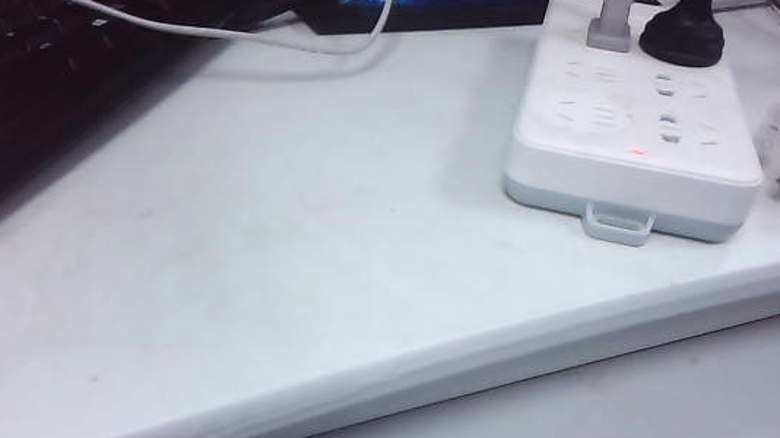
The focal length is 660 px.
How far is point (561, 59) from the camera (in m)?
0.30
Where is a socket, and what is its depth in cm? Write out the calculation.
Position in the image: (633, 114)
Endpoints: (525, 94), (753, 146)
Span in the image = sqrt((753 - 525)**2 + (146 - 94)**2) = 234 px
True span ~ 8.7 cm
Distance = focal length * true span / span in the image = 660 * 8.7 / 234 = 24.5 cm
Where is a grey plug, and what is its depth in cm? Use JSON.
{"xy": [612, 18], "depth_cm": 30.8}
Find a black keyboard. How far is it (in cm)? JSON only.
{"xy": [35, 15], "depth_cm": 26.8}
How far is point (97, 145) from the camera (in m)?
0.26
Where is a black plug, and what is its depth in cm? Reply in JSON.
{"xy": [679, 41], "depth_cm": 29.9}
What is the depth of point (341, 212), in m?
0.24
